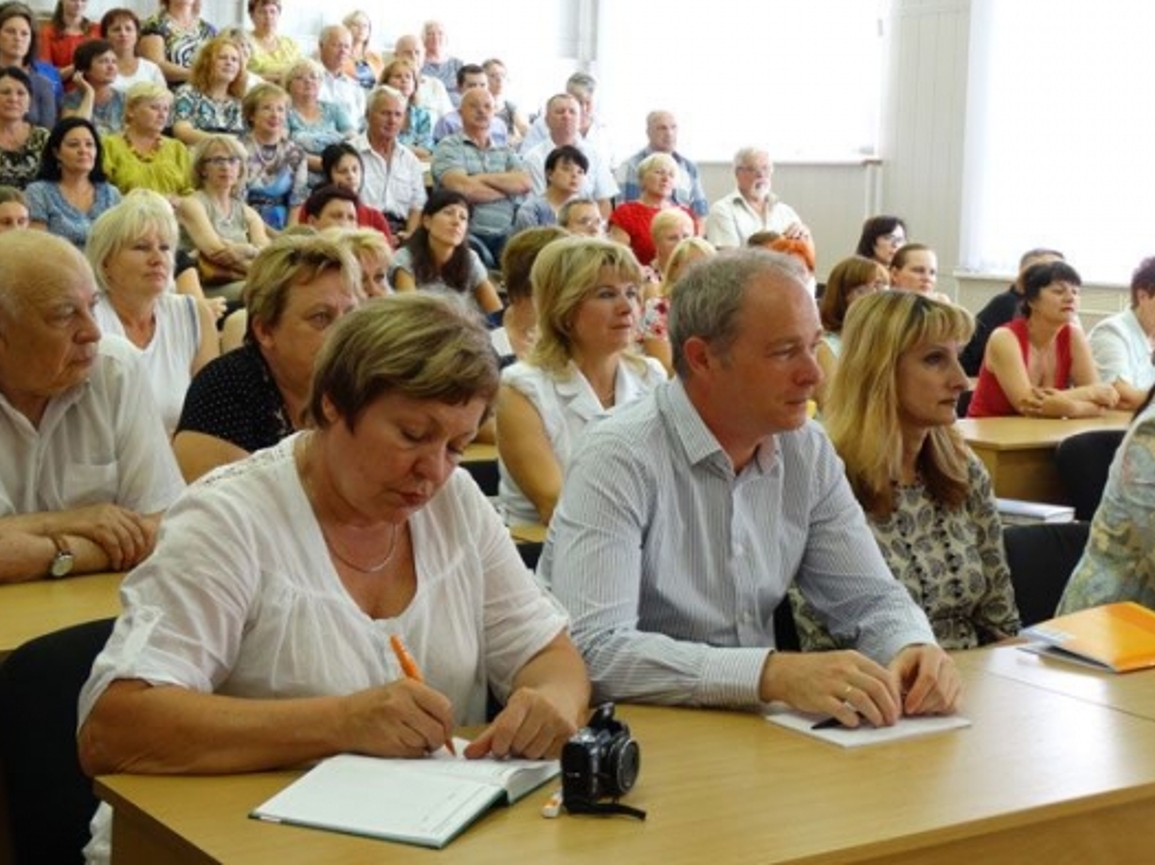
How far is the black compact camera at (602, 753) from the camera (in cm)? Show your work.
Endpoints: (603, 703), (603, 814)
Physical span ≈ 12.0 cm
Span in the image = 814 - 703 = 111 px
Focal length ≈ 1720 px
Distance = focal length · physical span / span in the image = 1720 · 12.0 / 111 = 185.9 cm
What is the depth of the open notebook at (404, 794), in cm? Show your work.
Endpoints: (250, 815), (558, 763)
Physical span ≈ 33.0 cm
Span in the image = √((558 - 250)² + (815 - 763)²) = 312 px
Distance = focal length · physical span / span in the image = 1720 · 33.0 / 312 = 181.9 cm
